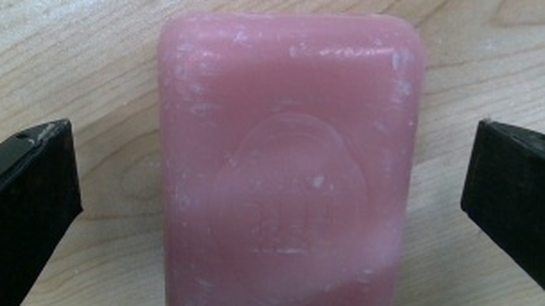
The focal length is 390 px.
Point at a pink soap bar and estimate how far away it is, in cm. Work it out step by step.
Pixel: (289, 181)
Edges: (165, 178), (409, 178)
Size in pixels = 409 - 165 = 244 px
Physical size ≈ 5.0 cm
Depth = focal length × physical size / size in pixels = 390 × 5.0 / 244 = 8.0 cm
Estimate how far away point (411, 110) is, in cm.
7.5
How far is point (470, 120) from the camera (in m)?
0.104
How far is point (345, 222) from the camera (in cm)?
7.9
